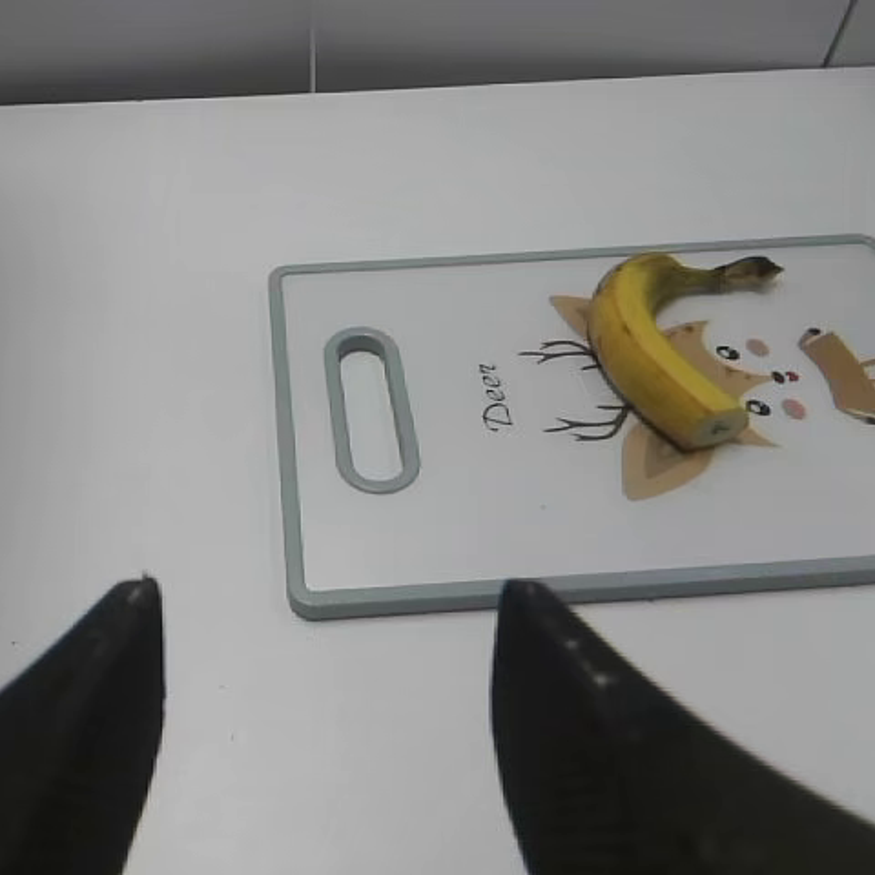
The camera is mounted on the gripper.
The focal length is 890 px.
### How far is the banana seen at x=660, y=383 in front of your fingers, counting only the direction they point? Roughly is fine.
Approx. 31 centimetres

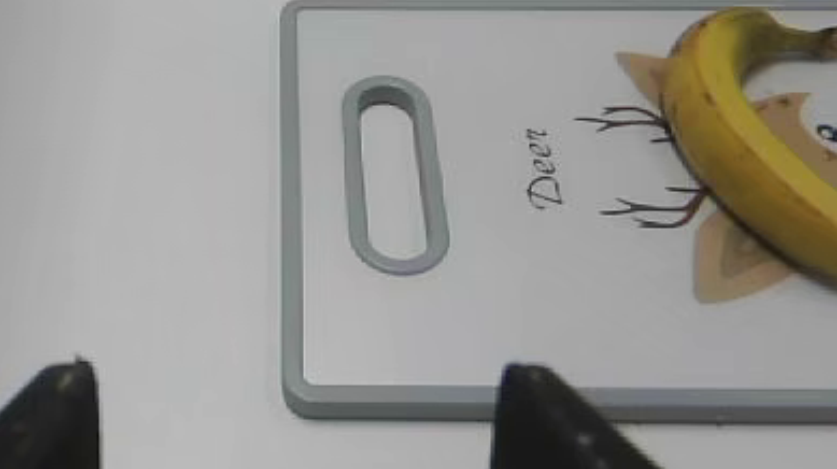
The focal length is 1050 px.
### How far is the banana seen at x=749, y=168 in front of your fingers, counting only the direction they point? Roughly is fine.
Approx. 30 centimetres

